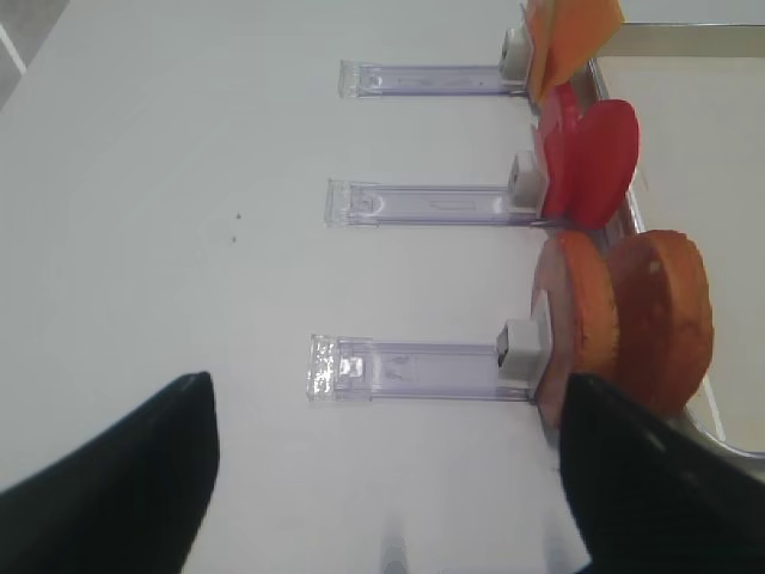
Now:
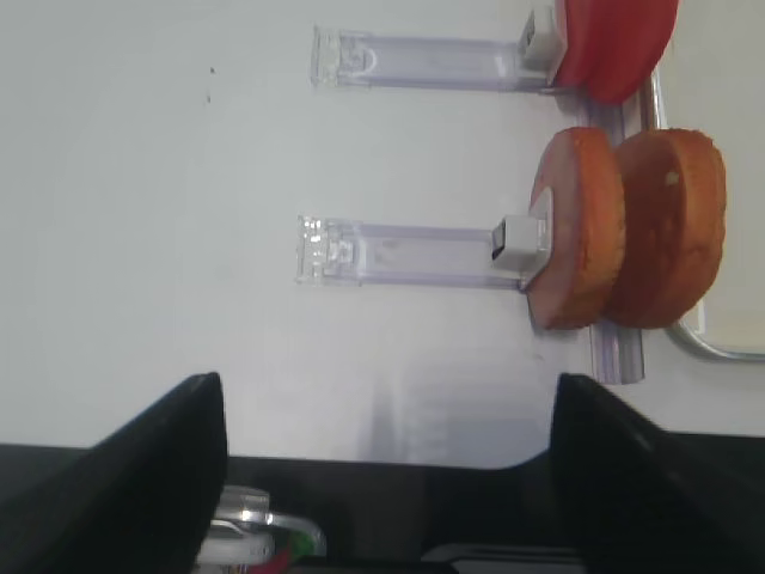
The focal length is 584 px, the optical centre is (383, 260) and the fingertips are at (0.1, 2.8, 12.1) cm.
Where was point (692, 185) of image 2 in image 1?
[673, 269]
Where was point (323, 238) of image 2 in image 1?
[334, 354]
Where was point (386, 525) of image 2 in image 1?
out of view
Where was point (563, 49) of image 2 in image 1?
[546, 183]
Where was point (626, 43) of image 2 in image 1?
[599, 171]
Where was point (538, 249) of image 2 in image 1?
[540, 349]
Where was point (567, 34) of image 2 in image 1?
[547, 170]
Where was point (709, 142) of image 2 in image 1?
[683, 236]
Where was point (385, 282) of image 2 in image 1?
[396, 397]
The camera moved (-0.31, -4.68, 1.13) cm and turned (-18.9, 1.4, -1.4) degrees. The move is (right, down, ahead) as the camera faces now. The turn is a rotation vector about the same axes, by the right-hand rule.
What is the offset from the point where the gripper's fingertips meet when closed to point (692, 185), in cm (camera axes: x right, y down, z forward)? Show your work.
In image 1: (673, 269)
Lens distortion: small
Corrected for the turn = (673, 269) rotated by (18.9, -1.4, 1.4) degrees = (671, 79)
Disparity in y = 79 - 185 = -106 px
Pixels from centre = 79 - 260 = -181 px
Depth = (focal length * move down - pixels from centre * move ahead) / disparity = (584 * (-4.68) - (-181) * 1.13) / (-106) = (-2733.12 - (-204.53)) / (-106) = -2528.59 / (-106) = 23.9 cm
Right of the camera = (x - centre x) * depth / focal length = (692 - 383) * 23.9 / 584 = 12.6 cm
Down from the camera = (y - centre y) * depth / focal length = (185 - 260) * 23.9 / 584 = -3.1 cm
From the fingertips = (right, down, depth) - fingertips = (12.6, -3.1, 23.9) - (0.1, 2.8, 12.1) = (12.5, -5.9, 11.8) cm
Would the fingertips close on that exact spot? no
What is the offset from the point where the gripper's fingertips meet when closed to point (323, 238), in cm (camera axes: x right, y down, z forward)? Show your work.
In image 1: (334, 354)
Lens distortion: small
Corrected for the turn = (334, 354) rotated by (18.9, -1.4, 1.4) degrees = (319, 158)
Disparity in y = 158 - 238 = -80 px
Pixels from centre = 158 - 260 = -102 px
Depth = (focal length * move down - pixels from centre * move ahead) / disparity = (584 * (-4.68) - (-102) * 1.13) / (-80) = (-2733.12 - (-115.26)) / (-80) = -2617.86 / (-80) = 32.7 cm
Right of the camera = (x - centre x) * depth / focal length = (323 - 383) * 32.7 / 584 = -3.4 cm
Down from the camera = (y - centre y) * depth / focal length = (238 - 260) * 32.7 / 584 = -1.2 cm
From the fingertips = (right, down, depth) - fingertips = (-3.4, -1.2, 32.7) - (0.1, 2.8, 12.1) = (-3.5, -4.0, 20.6) cm
Would the fingertips close on that exact spot? no
